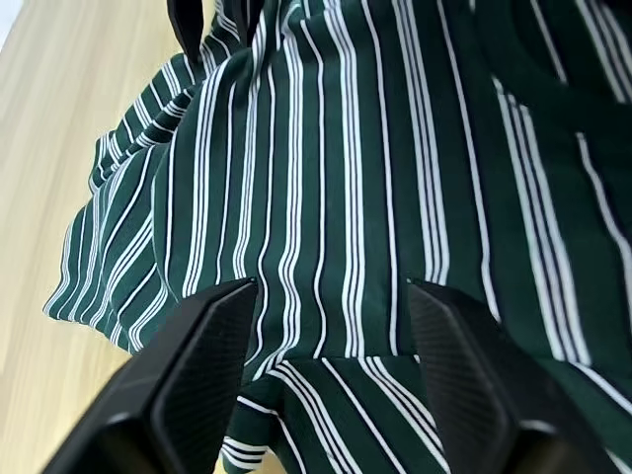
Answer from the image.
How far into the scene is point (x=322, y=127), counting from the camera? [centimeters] 17.2 cm
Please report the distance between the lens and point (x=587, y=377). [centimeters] 9.9 cm
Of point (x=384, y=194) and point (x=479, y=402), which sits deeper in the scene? point (x=384, y=194)
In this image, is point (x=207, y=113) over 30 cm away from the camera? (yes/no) no
